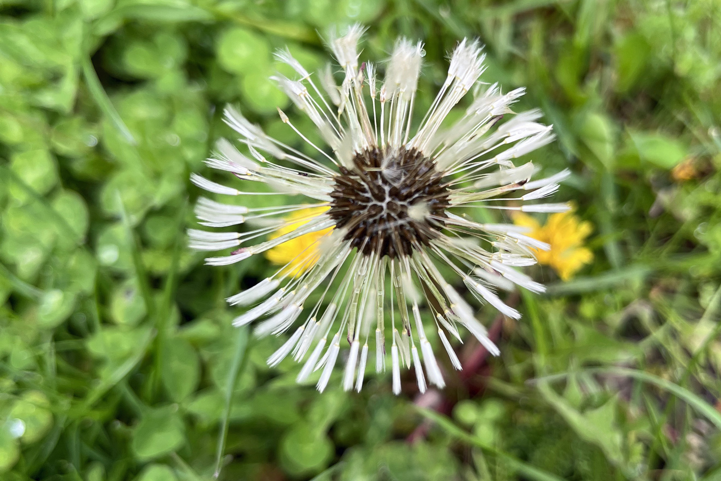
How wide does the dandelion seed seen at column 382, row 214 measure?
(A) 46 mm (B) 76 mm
A
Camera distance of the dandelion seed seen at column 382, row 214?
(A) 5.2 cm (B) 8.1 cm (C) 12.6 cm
B
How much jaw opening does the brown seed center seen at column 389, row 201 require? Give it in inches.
0.5 in
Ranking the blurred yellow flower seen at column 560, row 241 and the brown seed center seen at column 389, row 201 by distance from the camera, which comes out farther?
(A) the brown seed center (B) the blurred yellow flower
B
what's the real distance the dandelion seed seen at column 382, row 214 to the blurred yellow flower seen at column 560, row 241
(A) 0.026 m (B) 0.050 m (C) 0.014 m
B
